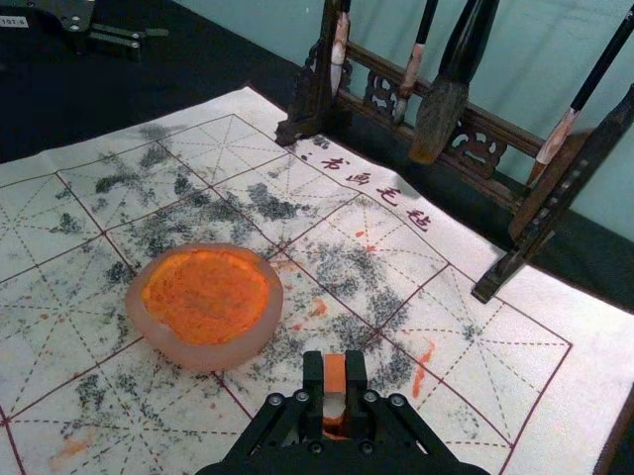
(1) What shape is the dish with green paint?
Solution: Round, but the paint is orange.
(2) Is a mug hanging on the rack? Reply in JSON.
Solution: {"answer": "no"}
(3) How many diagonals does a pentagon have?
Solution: A pentagon has five diagonals.
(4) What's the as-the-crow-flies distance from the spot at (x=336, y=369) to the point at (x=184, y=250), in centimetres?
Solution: around 17.1 centimetres
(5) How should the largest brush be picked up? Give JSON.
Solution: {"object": "largest brush", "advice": "Grip the handle gently, avoid squeezing the bristles, and lift it clear of the rack."}
